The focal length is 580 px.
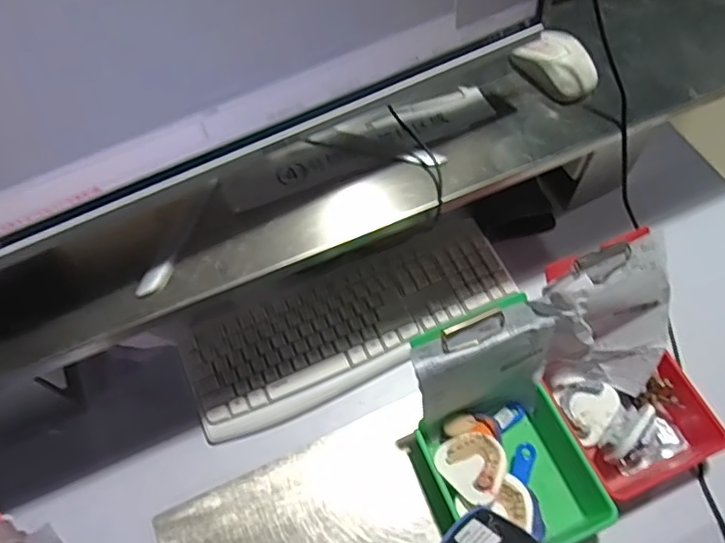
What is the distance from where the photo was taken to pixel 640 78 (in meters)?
0.640

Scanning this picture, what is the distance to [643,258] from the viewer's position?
60.0 centimetres

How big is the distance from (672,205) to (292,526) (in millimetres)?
746

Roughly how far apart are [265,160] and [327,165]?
0.214 ft

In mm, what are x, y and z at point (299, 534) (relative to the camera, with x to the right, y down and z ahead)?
(-69, 287, 629)

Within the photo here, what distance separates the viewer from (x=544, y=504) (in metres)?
0.630

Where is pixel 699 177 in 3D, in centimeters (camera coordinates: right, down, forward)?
(50.5, -14.1, 86.2)

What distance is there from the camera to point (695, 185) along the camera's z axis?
87.4cm

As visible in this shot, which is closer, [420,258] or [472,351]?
[472,351]

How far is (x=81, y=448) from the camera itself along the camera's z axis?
68.8 cm

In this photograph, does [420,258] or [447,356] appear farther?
[420,258]

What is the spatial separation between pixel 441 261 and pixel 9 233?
504 millimetres

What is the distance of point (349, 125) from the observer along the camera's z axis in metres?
0.608

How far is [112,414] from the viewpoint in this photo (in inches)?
27.36

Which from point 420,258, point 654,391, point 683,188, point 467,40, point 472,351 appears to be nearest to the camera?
point 467,40

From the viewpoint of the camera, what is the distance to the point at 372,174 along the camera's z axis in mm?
582

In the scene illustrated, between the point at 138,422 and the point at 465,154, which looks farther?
the point at 138,422

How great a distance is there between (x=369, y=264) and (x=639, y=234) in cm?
32.7

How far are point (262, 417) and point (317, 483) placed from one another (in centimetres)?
9.9

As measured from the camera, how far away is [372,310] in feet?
2.421

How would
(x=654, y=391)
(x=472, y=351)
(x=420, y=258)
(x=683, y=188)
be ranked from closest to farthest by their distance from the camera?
(x=472, y=351), (x=654, y=391), (x=420, y=258), (x=683, y=188)

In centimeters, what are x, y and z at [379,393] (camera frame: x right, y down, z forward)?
(2.0, 14.6, 69.0)

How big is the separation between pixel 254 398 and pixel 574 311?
1.233ft
